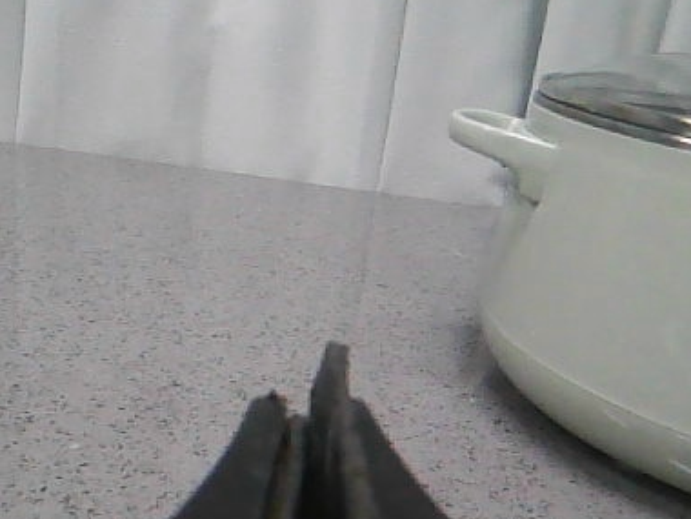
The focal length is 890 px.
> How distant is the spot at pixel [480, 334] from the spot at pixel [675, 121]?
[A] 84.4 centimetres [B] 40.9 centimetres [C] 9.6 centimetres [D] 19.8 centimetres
[D]
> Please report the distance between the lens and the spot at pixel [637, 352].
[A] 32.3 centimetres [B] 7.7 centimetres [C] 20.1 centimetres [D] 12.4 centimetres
[A]
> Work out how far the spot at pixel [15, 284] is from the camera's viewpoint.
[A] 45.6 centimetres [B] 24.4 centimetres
[A]
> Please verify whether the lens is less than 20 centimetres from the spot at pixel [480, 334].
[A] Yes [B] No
[B]
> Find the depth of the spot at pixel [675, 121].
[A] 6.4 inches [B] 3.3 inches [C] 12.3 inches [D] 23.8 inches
[C]
